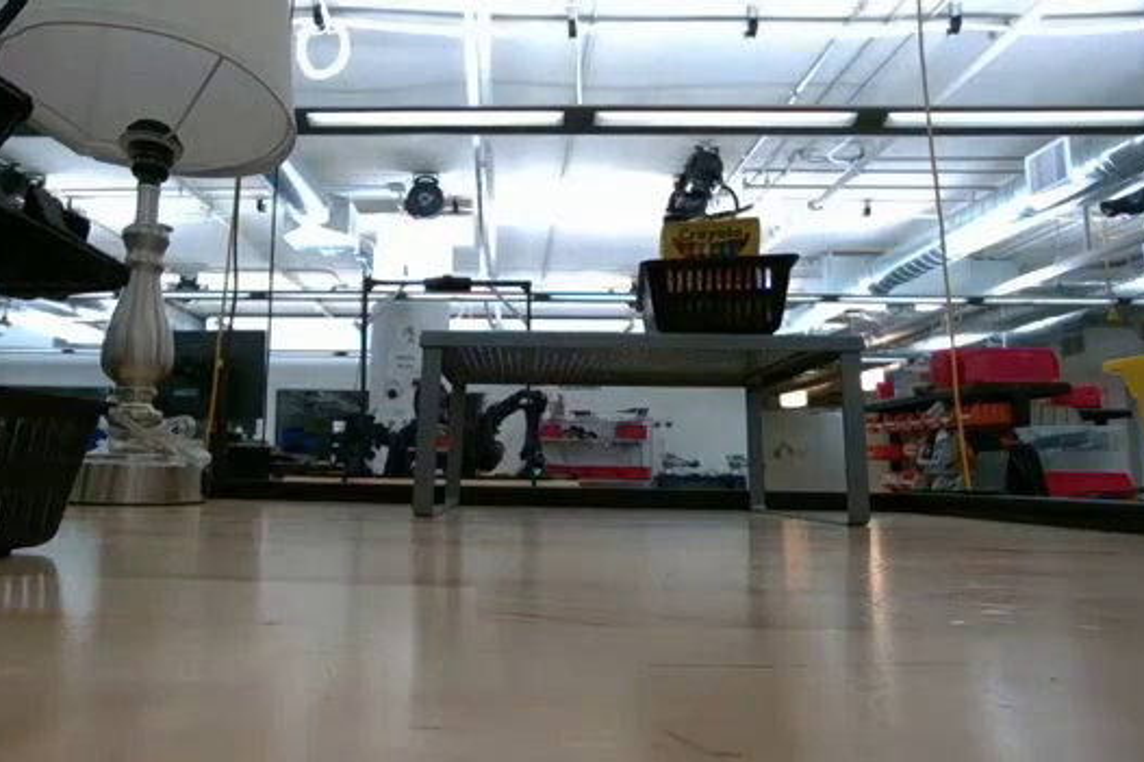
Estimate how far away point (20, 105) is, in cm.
37.3
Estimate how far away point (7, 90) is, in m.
0.360
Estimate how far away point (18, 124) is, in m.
0.390
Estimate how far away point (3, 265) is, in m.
0.330
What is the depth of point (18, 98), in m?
0.370
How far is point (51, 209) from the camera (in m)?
0.381
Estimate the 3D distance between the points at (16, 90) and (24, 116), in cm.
3.3
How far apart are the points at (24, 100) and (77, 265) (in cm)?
10.8
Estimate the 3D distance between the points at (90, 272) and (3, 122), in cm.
11.0
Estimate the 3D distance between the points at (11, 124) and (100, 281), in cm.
11.5
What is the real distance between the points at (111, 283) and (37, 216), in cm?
5.5
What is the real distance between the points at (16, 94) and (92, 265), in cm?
11.5
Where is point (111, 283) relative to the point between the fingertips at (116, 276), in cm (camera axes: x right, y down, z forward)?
-0.7, 0.2, 1.0
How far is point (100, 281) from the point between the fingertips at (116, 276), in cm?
1.4
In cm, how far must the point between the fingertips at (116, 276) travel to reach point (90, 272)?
1.6
